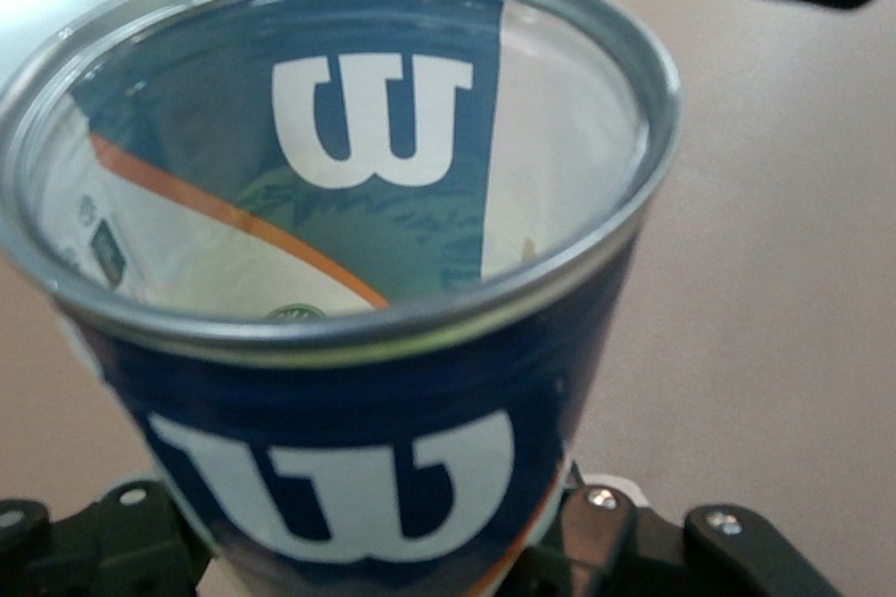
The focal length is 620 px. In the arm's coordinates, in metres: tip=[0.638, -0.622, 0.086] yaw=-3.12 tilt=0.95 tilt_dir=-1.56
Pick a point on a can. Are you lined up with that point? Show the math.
Can: pixel (324, 196)
Going straight down, the gripper lands at: (394, 574)
Gap right in the picture ≈ -0.014 m
Gap up in the picture ≈ 0.039 m
Picture right, in the arm's axes = (cos(yaw), sin(yaw)) = (cos(-3.12), sin(-3.12)) = (-1.000, -0.022)
Picture up, in the arm's axes = (-sin(yaw), cos(yaw)) = (0.022, -1.000)
Move = gap right × picture right + gap up × picture up = -0.014 × (-1.000, -0.022) + 0.039 × (0.022, -1.000) = (0.015, -0.039) m
Goal = tip + move = (0.638, -0.622) + (0.015, -0.039) = (0.653, -0.661) m
Distance to move = √(0.015² + (-0.039)²) = 0.042 m
Lined up (within 0.02 m)? 0.042 ≥ 0.02, so no
